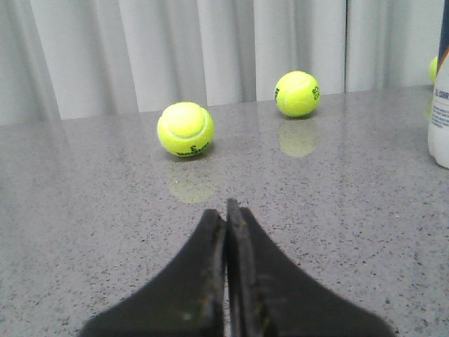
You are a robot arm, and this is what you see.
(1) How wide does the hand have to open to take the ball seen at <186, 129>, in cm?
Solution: 6.9
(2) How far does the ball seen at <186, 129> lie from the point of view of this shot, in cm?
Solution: 40.0
